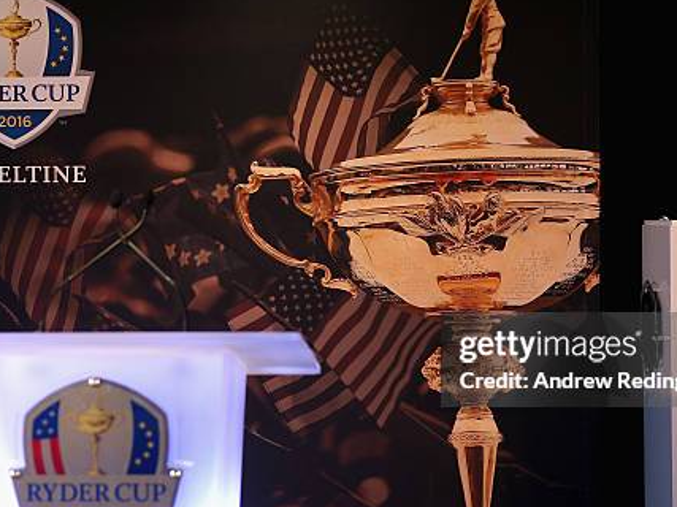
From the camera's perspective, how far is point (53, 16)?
322 inches

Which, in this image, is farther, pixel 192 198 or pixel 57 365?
pixel 192 198

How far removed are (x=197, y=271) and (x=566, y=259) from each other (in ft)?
3.53

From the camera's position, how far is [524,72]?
8.13m

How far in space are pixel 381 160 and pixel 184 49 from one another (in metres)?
0.66

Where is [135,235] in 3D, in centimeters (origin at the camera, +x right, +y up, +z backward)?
(-59, 5, -817)

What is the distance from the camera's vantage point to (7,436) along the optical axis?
585cm

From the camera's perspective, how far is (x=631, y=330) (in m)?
8.24

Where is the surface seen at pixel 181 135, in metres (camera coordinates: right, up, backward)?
(-0.46, 0.34, -8.18)

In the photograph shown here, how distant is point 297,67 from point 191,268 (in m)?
0.66

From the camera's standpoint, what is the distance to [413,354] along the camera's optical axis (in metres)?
8.23

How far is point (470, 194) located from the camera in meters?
8.10

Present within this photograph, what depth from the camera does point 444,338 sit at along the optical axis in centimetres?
822

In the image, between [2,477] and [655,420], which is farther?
[655,420]

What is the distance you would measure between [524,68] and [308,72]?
63cm

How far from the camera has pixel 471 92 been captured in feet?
26.6

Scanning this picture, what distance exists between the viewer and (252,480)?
27.3 ft

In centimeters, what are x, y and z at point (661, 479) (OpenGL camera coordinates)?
(91, -63, -788)

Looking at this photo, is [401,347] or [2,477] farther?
[401,347]

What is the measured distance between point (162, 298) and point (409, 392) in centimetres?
78

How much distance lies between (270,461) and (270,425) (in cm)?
11
